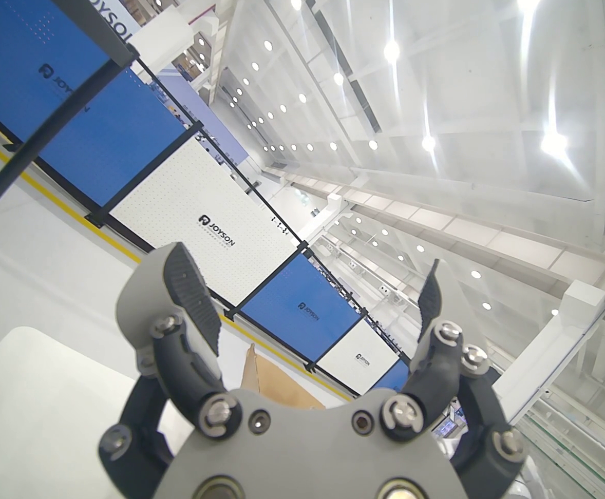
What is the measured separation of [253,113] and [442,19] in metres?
10.303

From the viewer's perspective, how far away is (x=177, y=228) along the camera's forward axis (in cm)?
228.5

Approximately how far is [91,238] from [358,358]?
3669 millimetres

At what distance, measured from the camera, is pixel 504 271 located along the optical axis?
25.238 feet

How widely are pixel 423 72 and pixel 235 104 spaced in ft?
32.204

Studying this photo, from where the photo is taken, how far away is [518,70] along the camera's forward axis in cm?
473.8

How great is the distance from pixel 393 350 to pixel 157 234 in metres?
3.867

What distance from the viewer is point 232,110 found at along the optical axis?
12.948 metres

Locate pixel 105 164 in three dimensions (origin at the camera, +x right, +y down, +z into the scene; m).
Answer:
(-1.568, -0.675, 1.931)

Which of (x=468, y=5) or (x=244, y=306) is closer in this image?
(x=244, y=306)

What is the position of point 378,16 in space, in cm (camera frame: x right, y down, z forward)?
(199.6, -620.8, 609.9)

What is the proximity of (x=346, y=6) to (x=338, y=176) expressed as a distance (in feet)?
23.585

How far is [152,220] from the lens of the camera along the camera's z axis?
219.6cm

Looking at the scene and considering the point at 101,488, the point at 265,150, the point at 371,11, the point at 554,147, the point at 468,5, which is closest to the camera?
the point at 101,488

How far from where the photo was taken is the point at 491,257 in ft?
26.675

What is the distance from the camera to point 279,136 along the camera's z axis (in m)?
13.945

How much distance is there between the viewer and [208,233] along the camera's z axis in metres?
2.399

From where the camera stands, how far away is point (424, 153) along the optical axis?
846.8cm

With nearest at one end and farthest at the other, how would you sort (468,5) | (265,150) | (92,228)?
(92,228) < (468,5) < (265,150)

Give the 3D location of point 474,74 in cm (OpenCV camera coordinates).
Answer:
(417.2, -427.9, 552.8)

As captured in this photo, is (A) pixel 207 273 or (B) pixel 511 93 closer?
(A) pixel 207 273

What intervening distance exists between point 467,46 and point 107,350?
26.668 feet

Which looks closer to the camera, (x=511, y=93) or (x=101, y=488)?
(x=101, y=488)
